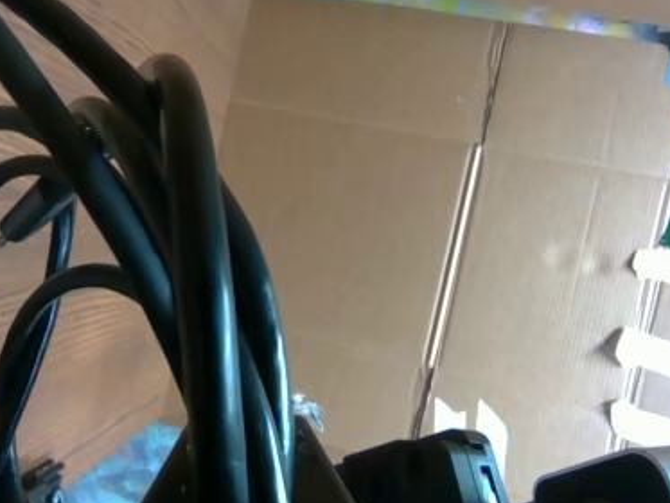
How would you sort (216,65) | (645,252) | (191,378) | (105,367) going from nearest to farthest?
(191,378) < (105,367) < (216,65) < (645,252)

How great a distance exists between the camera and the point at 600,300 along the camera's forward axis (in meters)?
1.009

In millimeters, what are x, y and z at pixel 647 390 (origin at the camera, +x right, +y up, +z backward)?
(494, -222, -1006)

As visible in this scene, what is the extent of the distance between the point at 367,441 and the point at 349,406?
0.214ft

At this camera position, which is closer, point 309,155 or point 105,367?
point 105,367

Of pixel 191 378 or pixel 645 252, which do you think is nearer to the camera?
pixel 191 378

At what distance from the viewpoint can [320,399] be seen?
1.038 metres

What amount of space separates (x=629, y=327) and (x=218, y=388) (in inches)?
41.69

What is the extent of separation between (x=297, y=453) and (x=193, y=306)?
0.95 inches

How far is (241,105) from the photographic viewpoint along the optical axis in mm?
1046

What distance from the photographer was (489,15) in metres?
1.024

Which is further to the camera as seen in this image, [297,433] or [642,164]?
[642,164]

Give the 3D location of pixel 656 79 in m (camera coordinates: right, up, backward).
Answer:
(0.517, 0.279, -1.006)

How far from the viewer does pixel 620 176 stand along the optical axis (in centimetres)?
100.7

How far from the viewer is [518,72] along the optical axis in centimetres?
102.0

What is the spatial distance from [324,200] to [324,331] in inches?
9.06

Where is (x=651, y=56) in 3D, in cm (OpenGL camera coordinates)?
(51.0, 31.8, -100.7)

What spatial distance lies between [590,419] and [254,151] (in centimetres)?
71.8

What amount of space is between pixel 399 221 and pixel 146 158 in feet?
3.139

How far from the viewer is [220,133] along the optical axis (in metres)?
1.028

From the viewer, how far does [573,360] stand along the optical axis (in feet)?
3.322

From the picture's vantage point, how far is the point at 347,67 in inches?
40.85

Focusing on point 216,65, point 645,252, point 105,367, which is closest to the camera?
point 105,367
